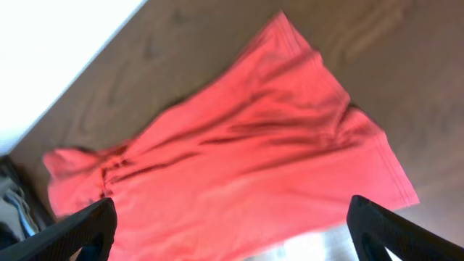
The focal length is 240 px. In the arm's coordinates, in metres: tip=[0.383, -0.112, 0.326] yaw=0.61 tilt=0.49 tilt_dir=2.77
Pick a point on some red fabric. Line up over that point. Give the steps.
Red fabric: at (241, 173)
Where the gripper would land: (284, 144)
Gap right in the picture ≈ -0.080 m
Gap up in the picture ≈ -0.058 m
Picture right, in the arm's axes = (cos(yaw), sin(yaw)) = (cos(0.61), sin(0.61)) = (0.820, 0.573)
Picture up, in the arm's axes = (-sin(yaw), cos(yaw)) = (-0.573, 0.820)
Move = gap right · picture right + gap up · picture up = -0.080 · (0.820, 0.573) + (-0.058) · (-0.573, 0.820) = (-0.032, -0.093) m
New position = tip + move = (0.383, -0.112) + (-0.032, -0.093) = (0.351, -0.205) m
Length of the move = √((-0.032)² + (-0.093)²) = 0.098 m
Already lined up (within 0.02 m)? 0.098 ≥ 0.02, so no
